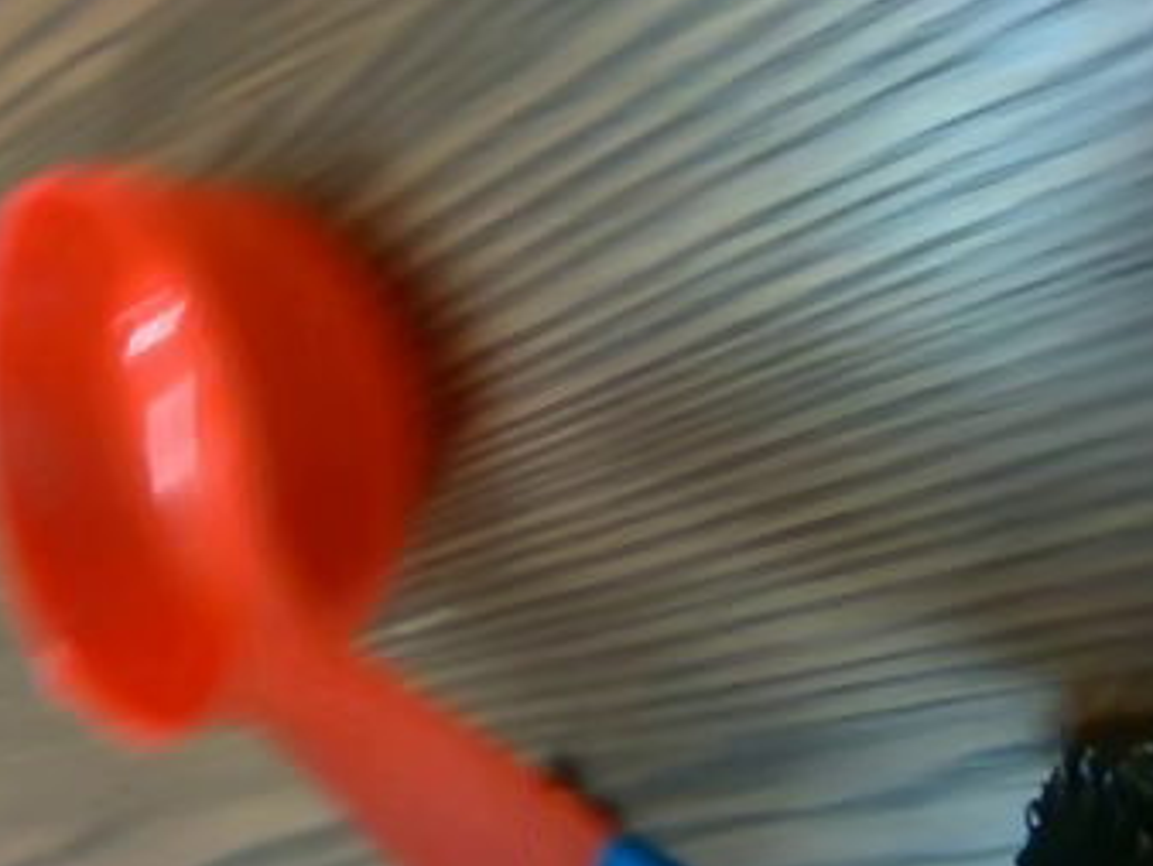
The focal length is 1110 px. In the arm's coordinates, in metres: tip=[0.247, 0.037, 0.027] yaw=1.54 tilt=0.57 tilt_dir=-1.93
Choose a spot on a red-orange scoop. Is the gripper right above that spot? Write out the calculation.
Red-orange scoop: pixel (121, 429)
Spot straight below the gripper: (681, 626)
Offset right in the picture ≈ -0.071 m
Offset up in the picture ≈ 0.017 m
Picture right, in the arm's axes = (cos(yaw), sin(yaw)) = (cos(1.54), sin(1.54)) = (0.031, 1.000)
Picture up, in the arm's axes = (-sin(yaw), cos(yaw)) = (-1.000, 0.031)
Move = offset right · picture right + offset up · picture up = -0.071 · (0.031, 1.000) + 0.017 · (-1.000, 0.031) = (-0.019, -0.070) m
New position = tip + move = (0.247, 0.037) + (-0.019, -0.070) = (0.228, -0.033) m
Length of the move = √((-0.019)² + (-0.070)²) = 0.073 m
Lined up (within 0.02 m)? 0.073 ≥ 0.02, so no
